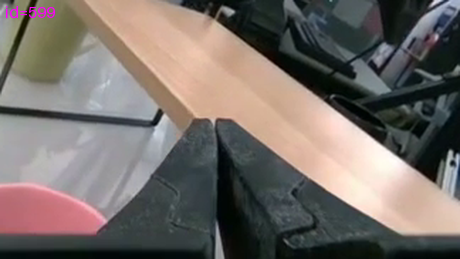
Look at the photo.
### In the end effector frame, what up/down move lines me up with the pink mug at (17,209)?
A correction of 8.0 cm down.

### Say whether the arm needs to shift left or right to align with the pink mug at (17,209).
I'm going with left.

